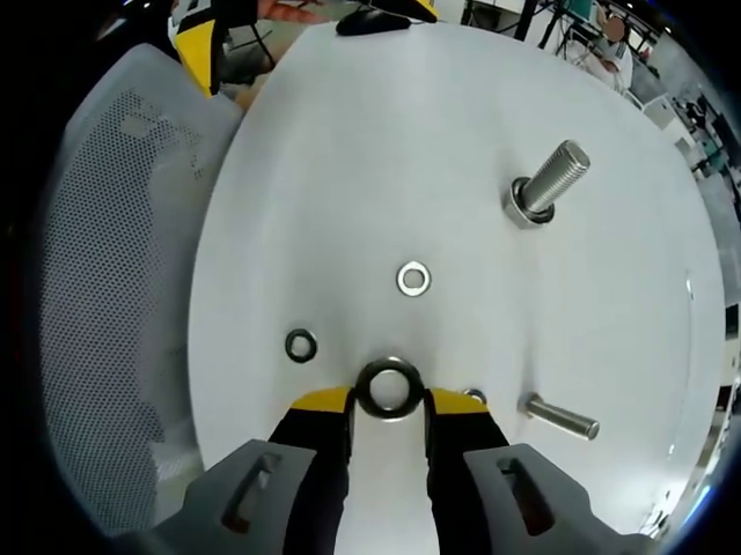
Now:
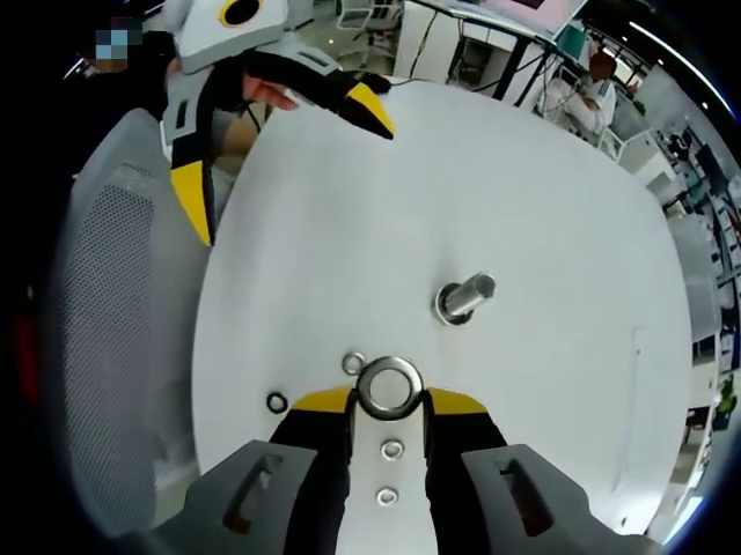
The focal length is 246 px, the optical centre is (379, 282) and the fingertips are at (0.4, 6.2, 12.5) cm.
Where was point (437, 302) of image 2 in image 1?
[512, 196]
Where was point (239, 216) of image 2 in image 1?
[252, 139]
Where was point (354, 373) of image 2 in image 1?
[411, 293]
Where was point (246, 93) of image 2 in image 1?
[260, 10]
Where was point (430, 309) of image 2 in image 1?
[502, 207]
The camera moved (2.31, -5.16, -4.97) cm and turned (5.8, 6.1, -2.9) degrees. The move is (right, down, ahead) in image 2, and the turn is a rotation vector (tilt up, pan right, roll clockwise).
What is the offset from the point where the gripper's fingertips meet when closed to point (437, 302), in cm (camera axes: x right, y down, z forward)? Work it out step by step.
Same point in image 1: (512, 196)
Lens distortion: too large to triangulate
Depth ≈ 19.1 cm
Right of the camera = (x - centre x) · depth / focal length = (437 - 379) · 19.1 / 246 = 4.5 cm
Down from the camera = (y - centre y) · depth / focal length = (302 - 282) · 19.1 / 246 = 1.6 cm
Offset = (right, down, depth) - fingertips = (4.5, 1.6, 19.1) - (0.4, 6.2, 12.5) = (4.1, -4.6, 6.6) cm
Would closing now pinch that exact spot? no
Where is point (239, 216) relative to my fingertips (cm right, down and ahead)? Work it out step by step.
Same point in image 1: (252, 139)
Lens distortion: too large to triangulate
Depth ≈ 21.5 cm
Right of the camera ≈ -14.3 cm
Down from the camera ≈ -6.7 cm
Offset = (right, down, depth) - fingertips = (-14.3, -6.7, 21.5) - (0.4, 6.2, 12.5) = (-14.7, -12.9, 9.0) cm
Would closing now pinch that exact spot? no
